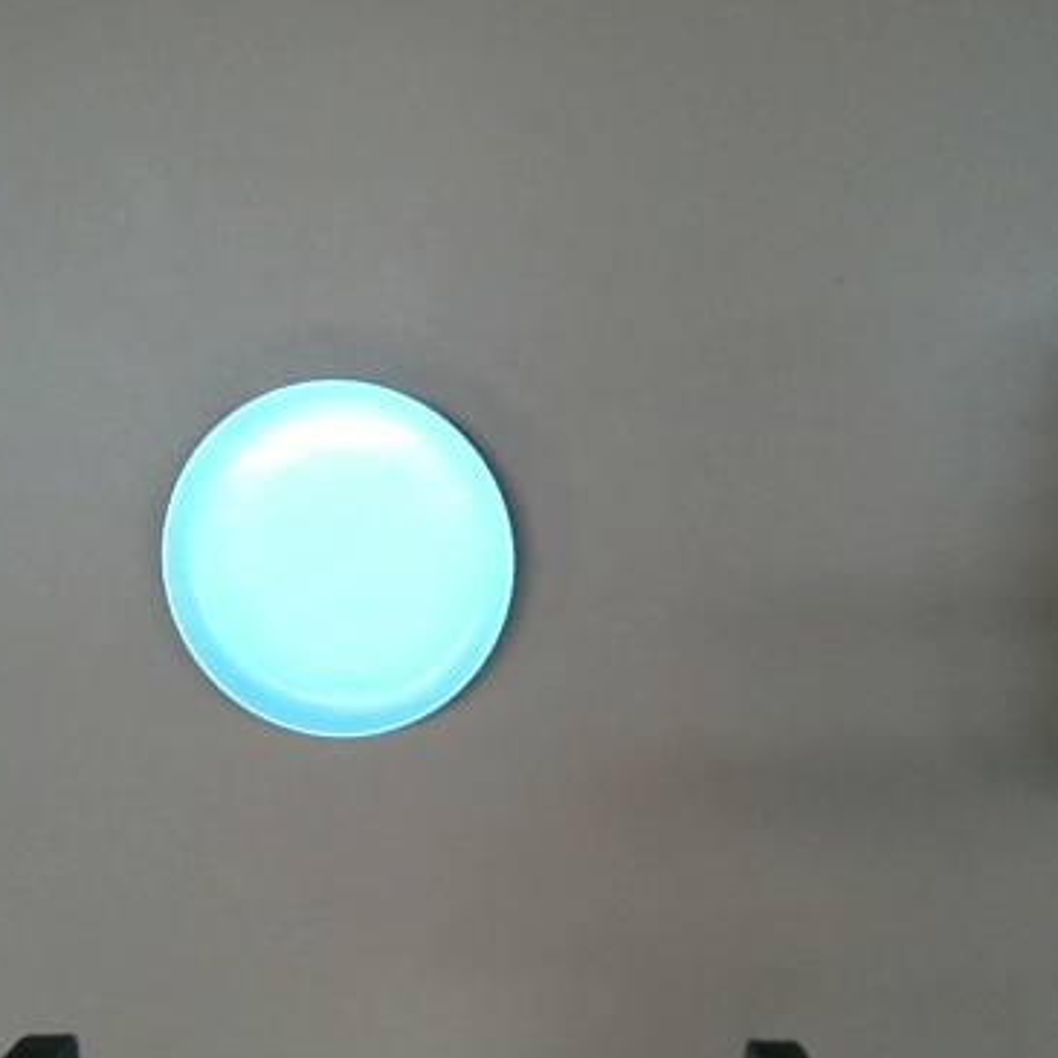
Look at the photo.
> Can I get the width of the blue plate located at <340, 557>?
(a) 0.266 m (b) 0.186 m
b
